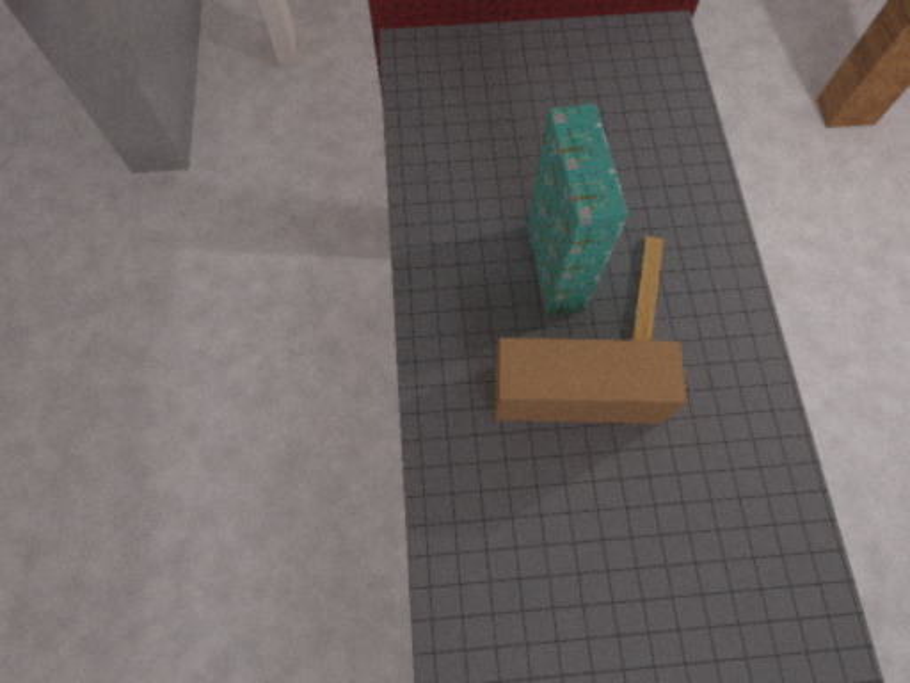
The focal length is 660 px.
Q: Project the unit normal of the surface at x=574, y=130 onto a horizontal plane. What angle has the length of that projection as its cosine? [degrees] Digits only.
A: 90
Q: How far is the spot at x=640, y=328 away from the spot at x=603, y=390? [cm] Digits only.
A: 16.5
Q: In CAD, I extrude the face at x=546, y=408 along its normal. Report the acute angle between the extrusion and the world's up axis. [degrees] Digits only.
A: 89
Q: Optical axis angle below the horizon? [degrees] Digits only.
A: 68
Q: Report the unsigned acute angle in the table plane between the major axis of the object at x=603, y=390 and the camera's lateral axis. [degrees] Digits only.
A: 1
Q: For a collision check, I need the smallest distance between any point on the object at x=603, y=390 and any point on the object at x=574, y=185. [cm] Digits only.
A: 7.1
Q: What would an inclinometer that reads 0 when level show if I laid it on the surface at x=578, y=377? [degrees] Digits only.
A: 0
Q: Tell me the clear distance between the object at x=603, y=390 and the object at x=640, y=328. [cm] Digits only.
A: 1.8
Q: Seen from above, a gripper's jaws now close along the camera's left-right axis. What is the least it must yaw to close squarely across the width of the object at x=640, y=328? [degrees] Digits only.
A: 12
